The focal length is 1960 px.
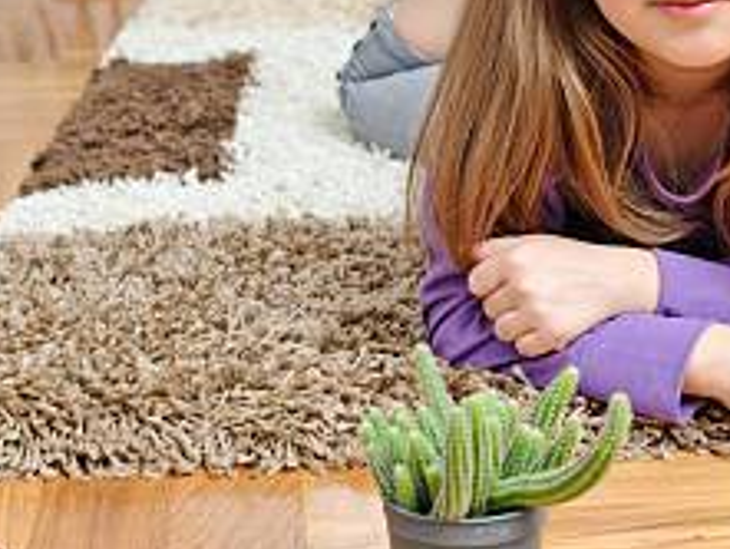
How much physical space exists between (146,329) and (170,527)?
0.90 ft

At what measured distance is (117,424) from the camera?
4.14ft

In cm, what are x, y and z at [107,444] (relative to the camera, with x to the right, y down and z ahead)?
(-16, 11, 124)

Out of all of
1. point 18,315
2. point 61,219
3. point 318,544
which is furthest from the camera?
point 61,219

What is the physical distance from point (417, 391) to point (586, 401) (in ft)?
0.37

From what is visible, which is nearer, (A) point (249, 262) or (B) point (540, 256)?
(B) point (540, 256)

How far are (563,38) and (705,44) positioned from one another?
0.38ft

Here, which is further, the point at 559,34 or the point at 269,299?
the point at 269,299

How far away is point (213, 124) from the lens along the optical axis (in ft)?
6.71

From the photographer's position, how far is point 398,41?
1.89 m

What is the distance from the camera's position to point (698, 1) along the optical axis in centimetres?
113

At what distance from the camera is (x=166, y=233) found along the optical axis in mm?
1637

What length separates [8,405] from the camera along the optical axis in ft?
4.24

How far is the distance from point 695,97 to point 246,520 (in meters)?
0.41

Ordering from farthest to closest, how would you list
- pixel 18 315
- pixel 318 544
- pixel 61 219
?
pixel 61 219, pixel 18 315, pixel 318 544

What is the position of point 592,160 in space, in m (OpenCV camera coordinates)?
(0.15, -0.07, 1.25)

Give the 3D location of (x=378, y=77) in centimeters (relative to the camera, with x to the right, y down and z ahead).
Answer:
(1, -19, 193)

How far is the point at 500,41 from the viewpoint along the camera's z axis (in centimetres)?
123

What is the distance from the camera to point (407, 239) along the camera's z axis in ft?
5.10

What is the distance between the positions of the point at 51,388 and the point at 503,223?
315 mm

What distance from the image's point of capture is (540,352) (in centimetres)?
126

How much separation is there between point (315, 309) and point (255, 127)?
0.62 m

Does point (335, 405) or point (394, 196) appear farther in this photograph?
point (394, 196)
